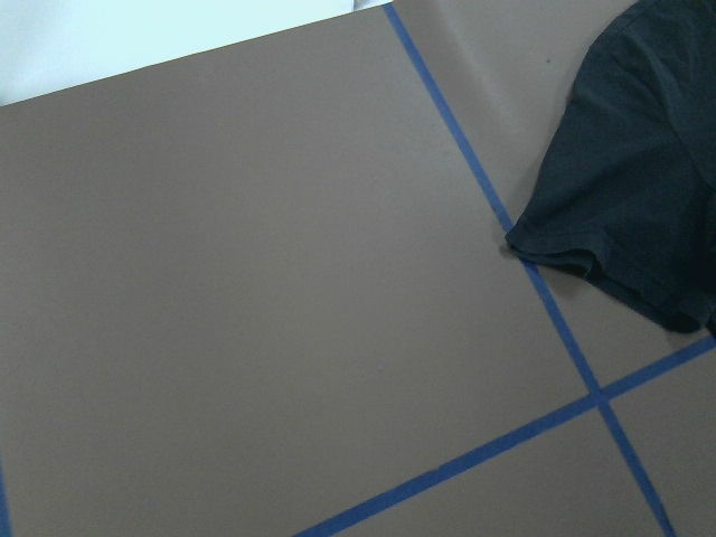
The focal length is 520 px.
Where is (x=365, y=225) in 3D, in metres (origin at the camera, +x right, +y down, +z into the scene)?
(0.005, -0.037, 0.421)

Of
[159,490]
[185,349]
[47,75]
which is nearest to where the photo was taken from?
[159,490]

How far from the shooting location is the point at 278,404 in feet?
1.205

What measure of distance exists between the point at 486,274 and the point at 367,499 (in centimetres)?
19.0

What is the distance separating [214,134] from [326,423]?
0.834 ft

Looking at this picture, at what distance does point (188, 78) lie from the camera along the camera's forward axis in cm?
45.7

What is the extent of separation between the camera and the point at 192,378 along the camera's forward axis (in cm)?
36.9

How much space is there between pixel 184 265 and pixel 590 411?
1.057 feet

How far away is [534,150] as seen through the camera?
0.461 m

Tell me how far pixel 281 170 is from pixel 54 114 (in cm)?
19.6

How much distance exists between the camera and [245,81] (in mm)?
461

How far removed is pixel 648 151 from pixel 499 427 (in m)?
0.286

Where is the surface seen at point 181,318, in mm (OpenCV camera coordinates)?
(-130, 34, 383)

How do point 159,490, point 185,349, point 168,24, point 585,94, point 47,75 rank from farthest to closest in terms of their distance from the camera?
point 168,24 > point 47,75 > point 585,94 > point 185,349 > point 159,490

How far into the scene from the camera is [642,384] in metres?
0.392

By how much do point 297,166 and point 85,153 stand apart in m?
0.172

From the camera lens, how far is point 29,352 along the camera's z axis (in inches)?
14.43

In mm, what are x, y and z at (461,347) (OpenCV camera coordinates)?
(77, 57, 392)

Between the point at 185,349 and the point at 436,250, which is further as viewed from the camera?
the point at 436,250

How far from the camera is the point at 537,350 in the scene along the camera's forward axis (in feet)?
1.298

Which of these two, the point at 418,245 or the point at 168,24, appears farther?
the point at 168,24

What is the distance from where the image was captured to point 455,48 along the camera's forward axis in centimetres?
49.2
